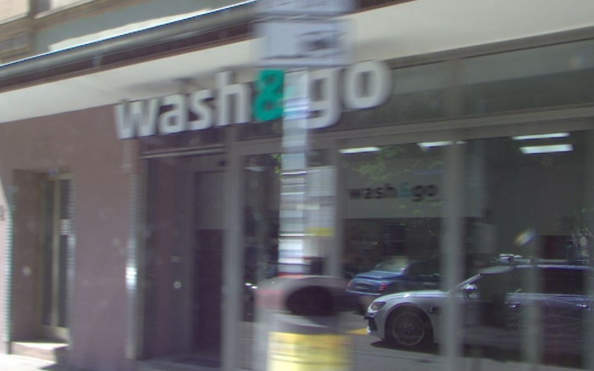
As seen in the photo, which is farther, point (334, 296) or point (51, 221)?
point (51, 221)

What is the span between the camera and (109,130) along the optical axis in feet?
19.4

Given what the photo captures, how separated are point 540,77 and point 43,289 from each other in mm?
6238

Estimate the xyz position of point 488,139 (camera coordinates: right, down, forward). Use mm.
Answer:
(1484, -343, 4977)

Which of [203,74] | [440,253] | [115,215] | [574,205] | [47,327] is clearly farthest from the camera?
[440,253]

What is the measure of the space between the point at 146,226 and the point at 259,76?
447cm

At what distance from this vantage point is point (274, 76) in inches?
113

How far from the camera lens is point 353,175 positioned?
34.9 ft

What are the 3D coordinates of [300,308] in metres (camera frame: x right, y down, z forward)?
(0.02, 1.09, 5.38)

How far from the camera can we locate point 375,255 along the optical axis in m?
10.3

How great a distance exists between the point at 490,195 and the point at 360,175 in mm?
2478

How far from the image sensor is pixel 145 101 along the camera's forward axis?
18.8 ft

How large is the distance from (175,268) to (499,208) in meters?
6.59

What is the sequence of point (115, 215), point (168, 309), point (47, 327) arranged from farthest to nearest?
point (47, 327)
point (168, 309)
point (115, 215)

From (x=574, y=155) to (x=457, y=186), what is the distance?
5299mm

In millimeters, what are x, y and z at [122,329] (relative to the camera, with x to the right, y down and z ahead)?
(-1985, 1568, 6373)

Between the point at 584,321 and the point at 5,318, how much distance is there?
6690 mm

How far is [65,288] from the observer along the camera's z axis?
6692mm

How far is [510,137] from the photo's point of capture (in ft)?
16.1

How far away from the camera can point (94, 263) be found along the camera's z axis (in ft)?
21.4

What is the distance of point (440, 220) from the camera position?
32.4 feet

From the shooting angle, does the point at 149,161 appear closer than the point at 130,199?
No

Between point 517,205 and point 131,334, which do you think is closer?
point 131,334
